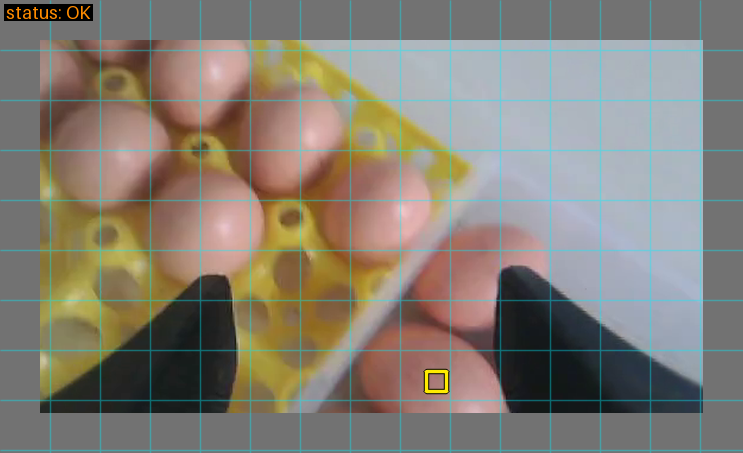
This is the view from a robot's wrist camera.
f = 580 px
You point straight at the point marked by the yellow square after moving 29 millimetres to the right and 83 millimetres down.
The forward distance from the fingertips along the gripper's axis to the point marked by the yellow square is 73 millimetres.
